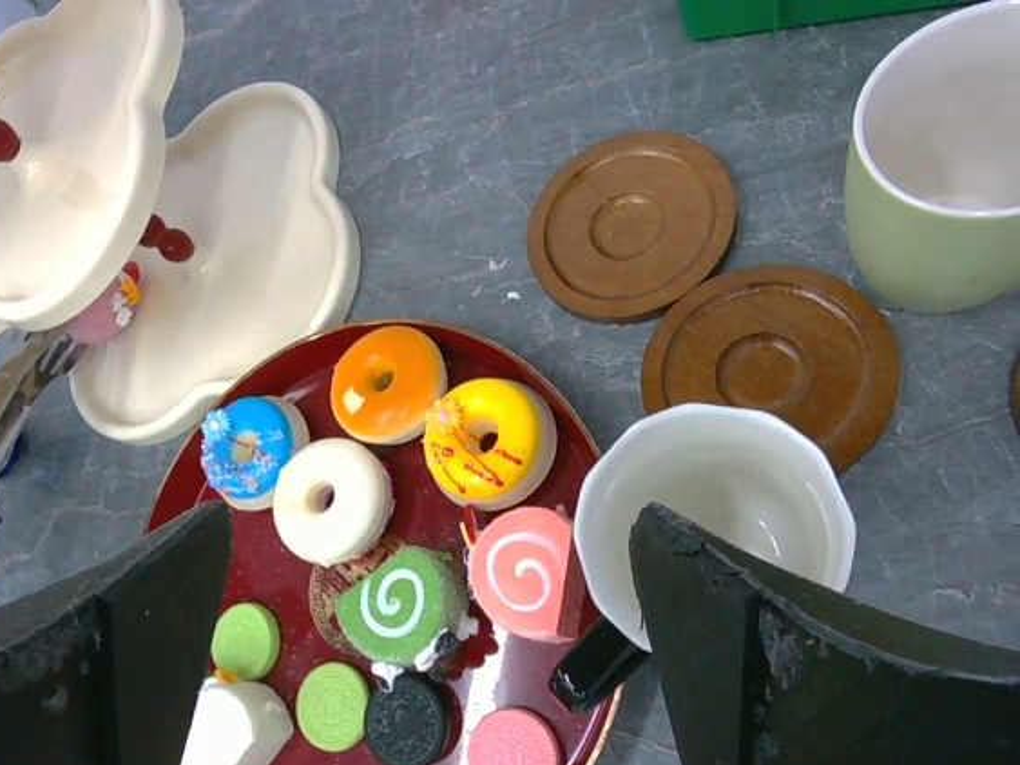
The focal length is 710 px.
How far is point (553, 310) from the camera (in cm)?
39.3
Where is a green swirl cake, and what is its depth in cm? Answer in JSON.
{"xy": [397, 615], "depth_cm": 34.1}
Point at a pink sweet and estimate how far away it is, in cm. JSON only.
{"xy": [526, 579], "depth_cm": 31.9}
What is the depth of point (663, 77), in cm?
40.3
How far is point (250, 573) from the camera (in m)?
0.427
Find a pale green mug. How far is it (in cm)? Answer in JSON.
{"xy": [933, 162], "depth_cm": 30.2}
